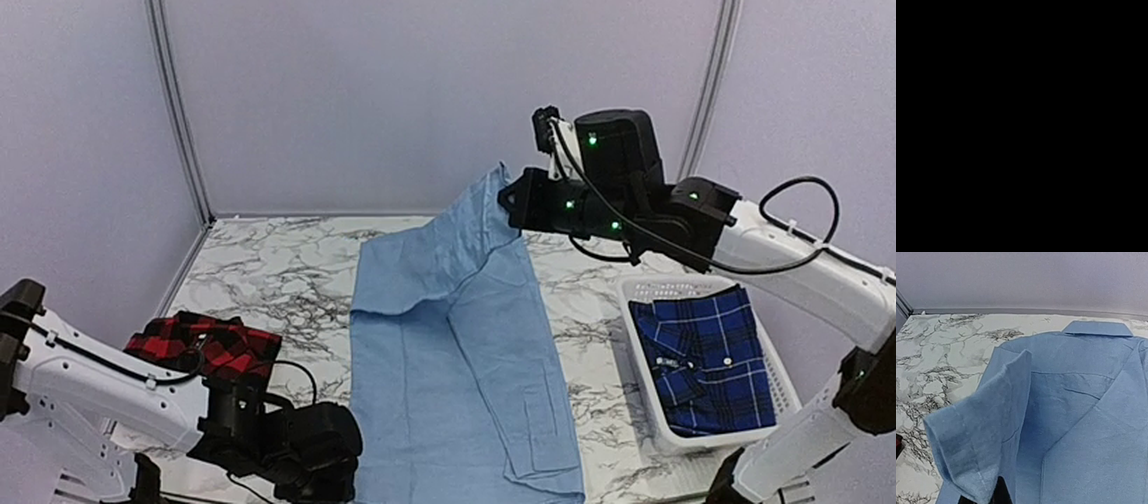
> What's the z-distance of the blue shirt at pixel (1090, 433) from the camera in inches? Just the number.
16.3
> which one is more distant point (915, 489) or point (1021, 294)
point (1021, 294)
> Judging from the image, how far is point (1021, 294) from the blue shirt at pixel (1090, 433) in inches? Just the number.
14.8
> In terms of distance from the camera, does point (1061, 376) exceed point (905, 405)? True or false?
false
